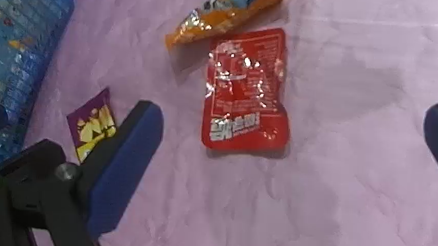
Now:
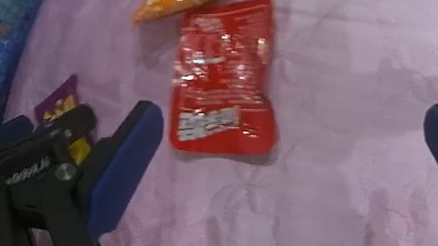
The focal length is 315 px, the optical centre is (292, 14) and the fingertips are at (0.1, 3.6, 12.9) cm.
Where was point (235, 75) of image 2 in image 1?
[256, 89]
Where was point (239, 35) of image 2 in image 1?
[258, 58]
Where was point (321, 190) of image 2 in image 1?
[325, 178]
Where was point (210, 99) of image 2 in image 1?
[235, 108]
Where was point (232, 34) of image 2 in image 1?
[252, 57]
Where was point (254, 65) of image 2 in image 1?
[271, 81]
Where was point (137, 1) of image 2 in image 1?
[166, 27]
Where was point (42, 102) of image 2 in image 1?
[75, 111]
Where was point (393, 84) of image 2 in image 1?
[378, 96]
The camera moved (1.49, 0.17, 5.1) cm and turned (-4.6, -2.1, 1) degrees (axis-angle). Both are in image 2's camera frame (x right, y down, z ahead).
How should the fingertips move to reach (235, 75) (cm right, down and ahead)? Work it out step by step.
Same point in image 1: (256, 89)
Lens distortion: small
Without the rotation = (256, 89) rotated by (4.6, 2.1, -1) degrees = (269, 63)
Shift in x = 269 - 235 = 34 px
Pixels from centre = 269 - 292 = -23 px
Depth = (focal length * move right - pixels from centre * move ahead) / shift = (315 * 1.49 - (-23) * 5.1) / 34 = (469.35 - (-117.3)) / 34 = 586.65 / 34 = 17.3 cm
Right of the camera ≈ -3.2 cm
Down from the camera ≈ 3.5 cm
Offset = (right, down, depth) - fingertips = (-3.2, 3.5, 17.3) - (0.1, 3.6, 12.9) = (-3.3, -0.1, 4.4) cm
If I closed now, would that point be between the fingertips? no
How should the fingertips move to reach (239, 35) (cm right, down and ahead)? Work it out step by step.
Same point in image 1: (258, 58)
Lens distortion: small
Without the rotation = (258, 58) rotated by (4.6, 2.1, -1) degrees = (270, 33)
Shift in x = 270 - 239 = 31 px
Pixels from centre = 270 - 292 = -22 px
Depth = (focal length * move right - pixels from centre * move ahead) / shift = (315 * 1.49 - (-22) * 5.1) / 31 = (469.35 - (-112.2)) / 31 = 581.55 / 31 = 18.8 cm
Right of the camera = (x - centre x) * depth / focal length = (239 - 292) * 18.8 / 315 = -3.2 cm
Down from the camera = (y - centre y) * depth / focal length = (35 - 14) * 18.8 / 315 = 1.3 cm
Offset = (right, down, depth) - fingertips = (-3.2, 1.3, 18.8) - (0.1, 3.6, 12.9) = (-3.3, -2.3, 5.9) cm
If I closed now, would that point be between the fingertips? no
